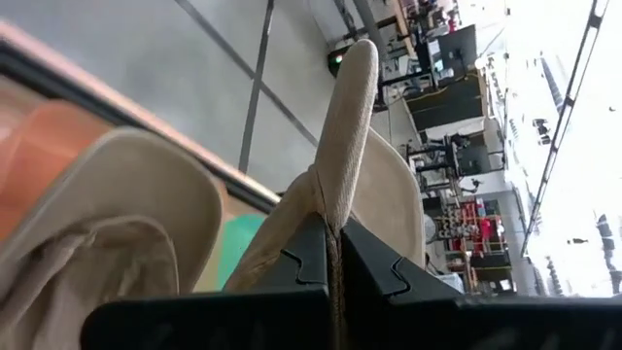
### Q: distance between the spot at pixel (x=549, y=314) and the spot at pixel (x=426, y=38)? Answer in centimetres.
406.8

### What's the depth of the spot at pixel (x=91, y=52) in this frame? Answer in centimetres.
118.0

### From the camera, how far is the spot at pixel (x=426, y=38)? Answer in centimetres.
356.0

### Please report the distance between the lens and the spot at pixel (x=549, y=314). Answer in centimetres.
3.7

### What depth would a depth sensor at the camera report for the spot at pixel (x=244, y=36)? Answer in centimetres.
208.1

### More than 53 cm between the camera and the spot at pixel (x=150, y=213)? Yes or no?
No

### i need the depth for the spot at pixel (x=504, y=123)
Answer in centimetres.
459.0

